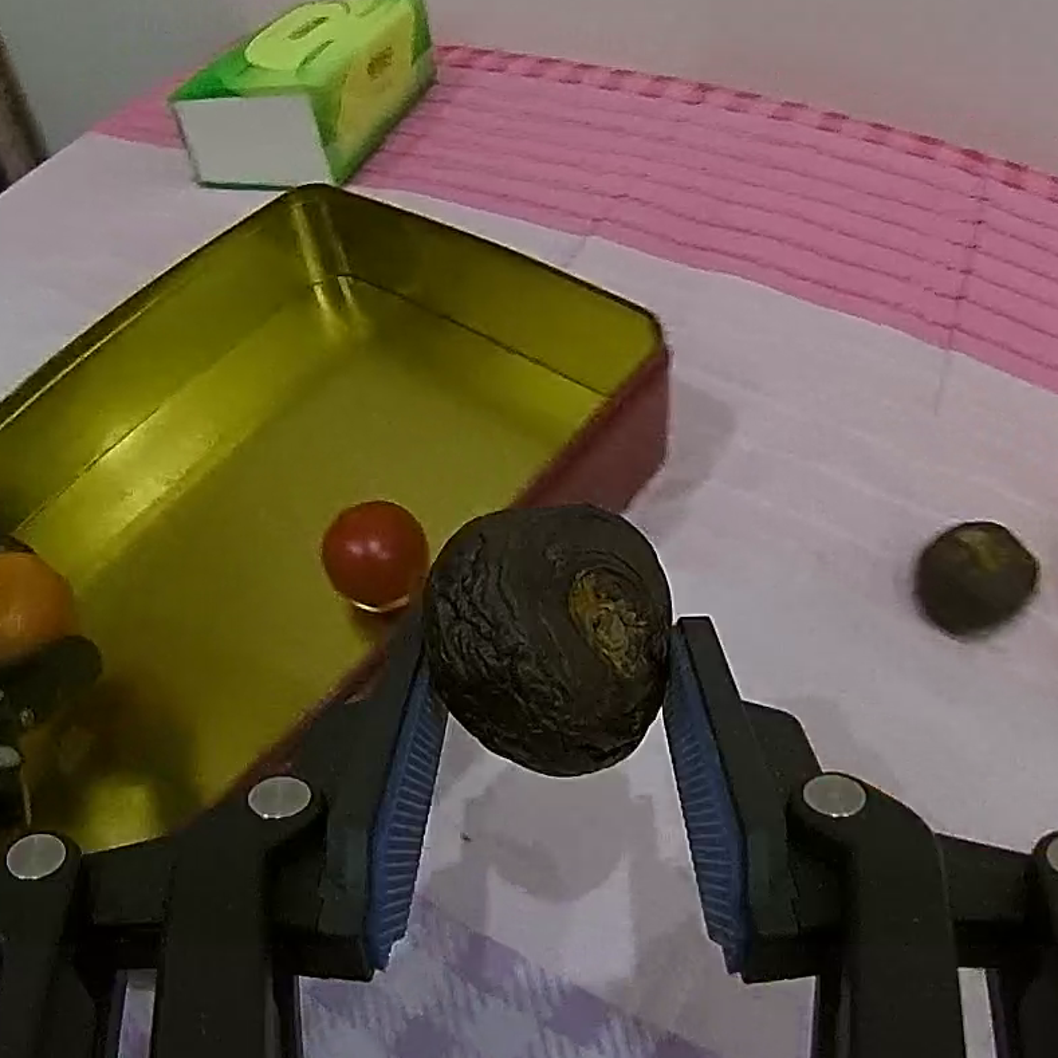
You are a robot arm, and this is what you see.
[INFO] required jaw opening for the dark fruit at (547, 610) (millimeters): 32
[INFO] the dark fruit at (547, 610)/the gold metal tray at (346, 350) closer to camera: dark fruit
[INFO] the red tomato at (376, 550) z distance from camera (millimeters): 219
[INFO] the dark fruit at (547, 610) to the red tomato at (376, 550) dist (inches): 5.0
